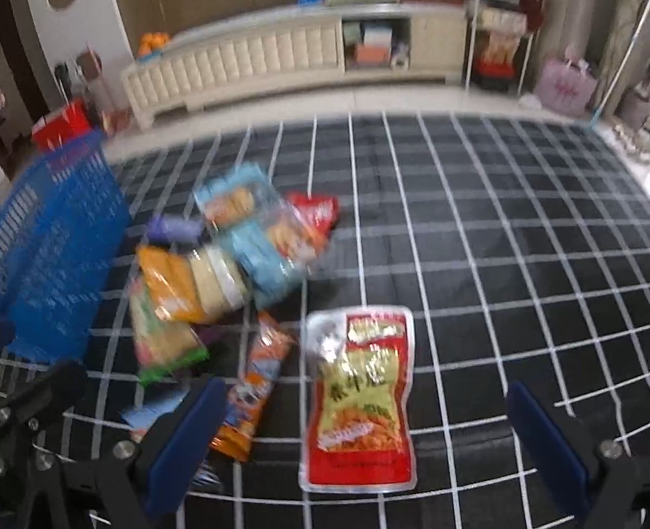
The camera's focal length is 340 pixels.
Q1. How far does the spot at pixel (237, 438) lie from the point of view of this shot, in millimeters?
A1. 204 mm

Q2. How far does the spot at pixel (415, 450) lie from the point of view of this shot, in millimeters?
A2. 195 mm

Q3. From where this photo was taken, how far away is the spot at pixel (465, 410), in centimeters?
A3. 20.5 cm

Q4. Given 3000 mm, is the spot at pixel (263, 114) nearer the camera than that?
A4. yes

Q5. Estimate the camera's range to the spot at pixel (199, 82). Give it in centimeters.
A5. 140.3 cm

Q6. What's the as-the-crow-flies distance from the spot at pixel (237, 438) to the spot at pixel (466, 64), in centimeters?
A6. 172.4 cm

